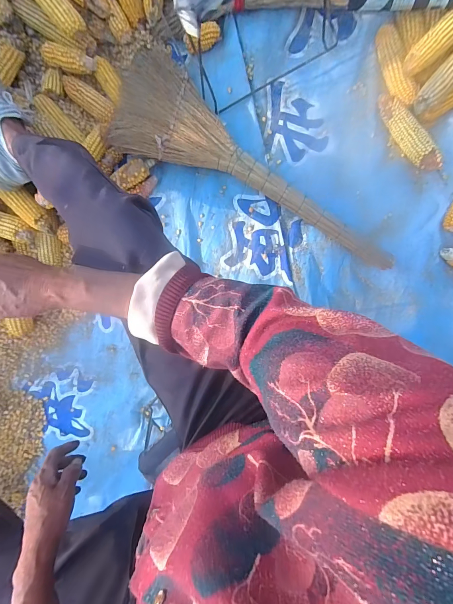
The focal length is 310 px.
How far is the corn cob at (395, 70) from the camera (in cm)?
64.1
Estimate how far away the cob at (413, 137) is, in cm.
64.9
